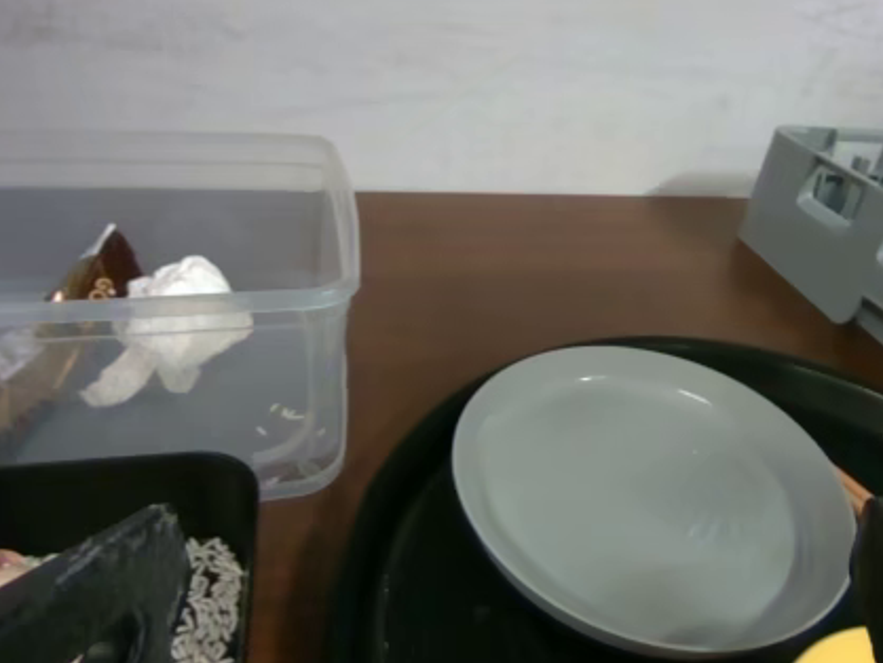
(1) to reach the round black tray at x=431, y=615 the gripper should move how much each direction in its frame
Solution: Left by 3.6 cm / down by 15.9 cm / forward by 11.6 cm.
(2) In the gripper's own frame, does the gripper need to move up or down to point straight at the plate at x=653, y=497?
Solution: Down.
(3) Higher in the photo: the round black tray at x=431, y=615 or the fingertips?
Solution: The fingertips.
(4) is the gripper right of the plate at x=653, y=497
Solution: No.
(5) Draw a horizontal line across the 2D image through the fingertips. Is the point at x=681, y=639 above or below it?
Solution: Below.
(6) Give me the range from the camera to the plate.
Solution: 33.9 cm.
